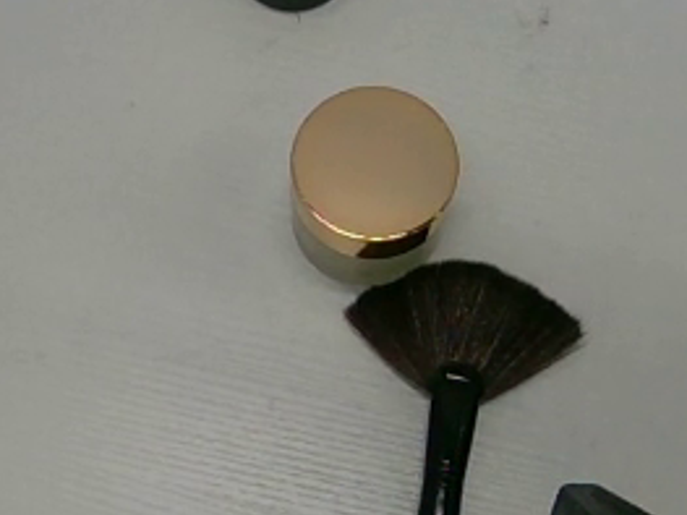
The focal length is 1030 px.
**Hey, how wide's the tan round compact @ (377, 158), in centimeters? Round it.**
Approx. 5 cm.

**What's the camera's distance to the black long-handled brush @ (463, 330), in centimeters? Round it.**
Approx. 35 cm.

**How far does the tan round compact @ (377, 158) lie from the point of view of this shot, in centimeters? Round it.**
Approx. 33 cm.

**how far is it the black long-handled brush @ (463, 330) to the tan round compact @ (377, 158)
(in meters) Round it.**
Approx. 0.07 m.

